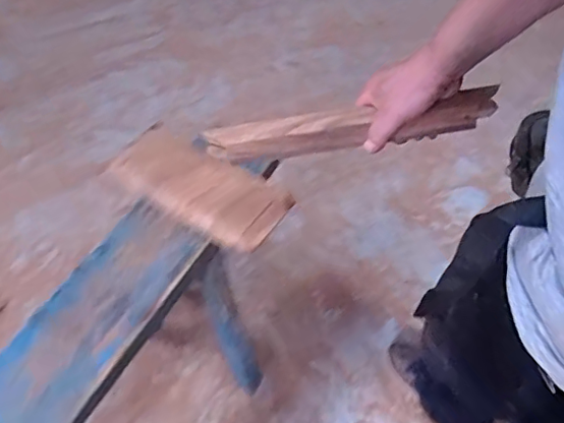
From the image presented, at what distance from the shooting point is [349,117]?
633mm

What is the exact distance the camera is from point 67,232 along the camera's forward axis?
4.741ft

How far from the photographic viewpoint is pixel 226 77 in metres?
1.86

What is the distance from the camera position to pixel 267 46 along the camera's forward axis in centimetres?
196.7

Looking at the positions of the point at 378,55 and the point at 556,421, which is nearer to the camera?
the point at 556,421

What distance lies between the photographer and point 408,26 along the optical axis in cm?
217.2

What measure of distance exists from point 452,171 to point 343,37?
745mm

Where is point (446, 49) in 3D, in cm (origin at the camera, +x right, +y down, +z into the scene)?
(16.2, -16.0, 56.2)

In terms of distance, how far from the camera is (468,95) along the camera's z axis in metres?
0.62

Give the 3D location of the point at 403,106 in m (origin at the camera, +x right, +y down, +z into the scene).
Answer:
(0.127, -0.110, 0.594)

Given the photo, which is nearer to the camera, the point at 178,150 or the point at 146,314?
the point at 146,314

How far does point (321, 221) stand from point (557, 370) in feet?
3.66

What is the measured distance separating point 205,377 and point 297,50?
121.4 cm

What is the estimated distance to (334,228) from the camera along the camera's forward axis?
1.50m

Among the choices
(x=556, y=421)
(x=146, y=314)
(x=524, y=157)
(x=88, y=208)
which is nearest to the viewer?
(x=556, y=421)

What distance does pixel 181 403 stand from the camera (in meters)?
1.22

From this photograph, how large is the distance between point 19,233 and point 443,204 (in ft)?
3.63

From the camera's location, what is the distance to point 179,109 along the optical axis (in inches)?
68.74

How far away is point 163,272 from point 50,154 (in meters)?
0.98

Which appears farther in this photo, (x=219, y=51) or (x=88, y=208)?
(x=219, y=51)

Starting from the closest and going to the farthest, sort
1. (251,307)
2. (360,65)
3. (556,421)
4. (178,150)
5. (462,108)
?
1. (556,421)
2. (462,108)
3. (178,150)
4. (251,307)
5. (360,65)

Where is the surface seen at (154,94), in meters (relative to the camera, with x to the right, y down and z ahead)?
(-0.400, -0.368, 1.784)

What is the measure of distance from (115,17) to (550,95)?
1.46 m
